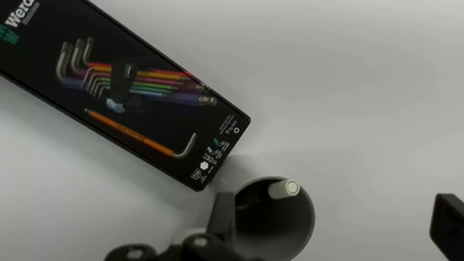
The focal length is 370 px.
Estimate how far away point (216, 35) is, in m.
0.386
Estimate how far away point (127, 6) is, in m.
0.358
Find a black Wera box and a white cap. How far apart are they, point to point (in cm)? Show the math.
Black Wera box: at (37, 33), depth ≈ 31.5 cm
White cap: at (286, 188), depth ≈ 26.5 cm
Offset in the image plane ≈ 24.5 cm
Depth offset = 31.5 - 26.5 = 5.0 cm
Straight-line distance = sqrt(offset in the image plane^2 + depth offset^2) = sqrt(24.5^2 + 5.0^2) = 25.0 cm
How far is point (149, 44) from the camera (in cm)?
34.1
